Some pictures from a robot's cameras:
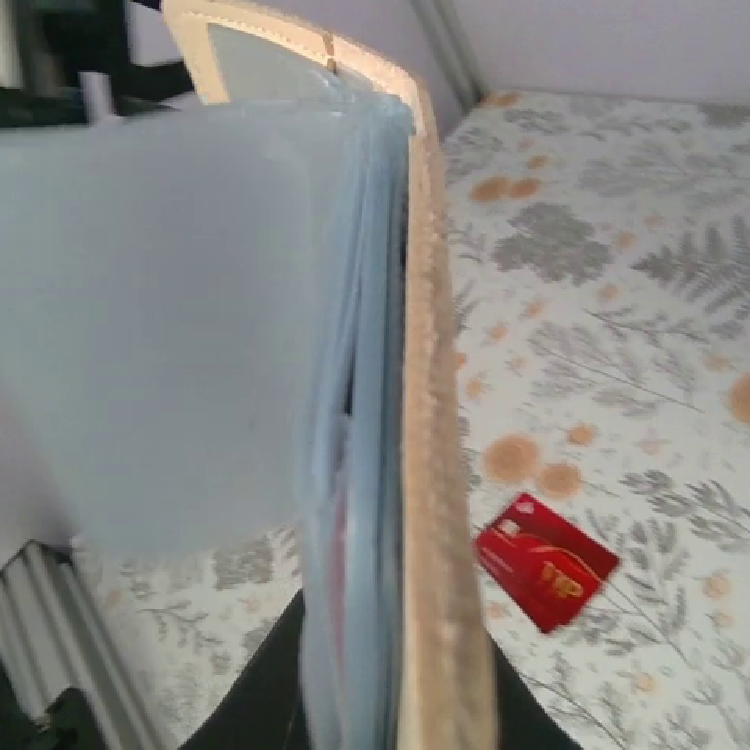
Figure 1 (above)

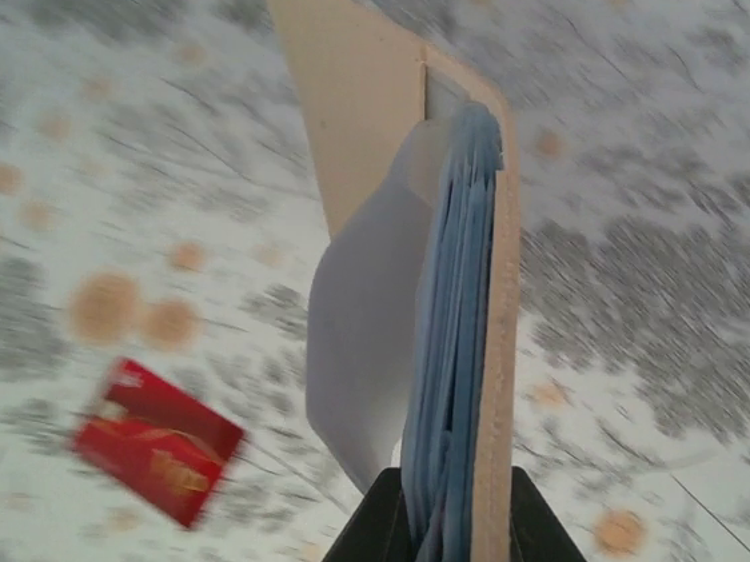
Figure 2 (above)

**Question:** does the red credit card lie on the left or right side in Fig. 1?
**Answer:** Right

